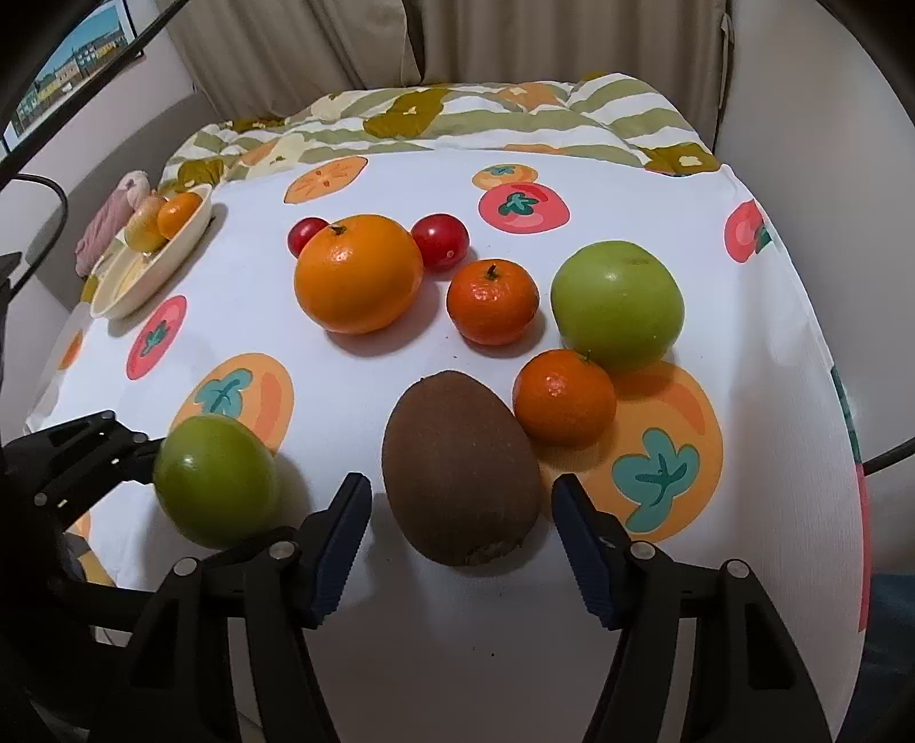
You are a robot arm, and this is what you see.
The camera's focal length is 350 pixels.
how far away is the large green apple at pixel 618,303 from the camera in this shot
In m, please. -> About 0.107 m from the camera.
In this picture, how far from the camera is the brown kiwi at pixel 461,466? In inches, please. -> About 3.7 in from the camera.
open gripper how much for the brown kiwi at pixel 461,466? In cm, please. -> 4.7 cm, roughly.
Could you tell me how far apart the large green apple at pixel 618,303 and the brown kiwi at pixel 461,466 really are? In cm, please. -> My estimate is 7.4 cm.
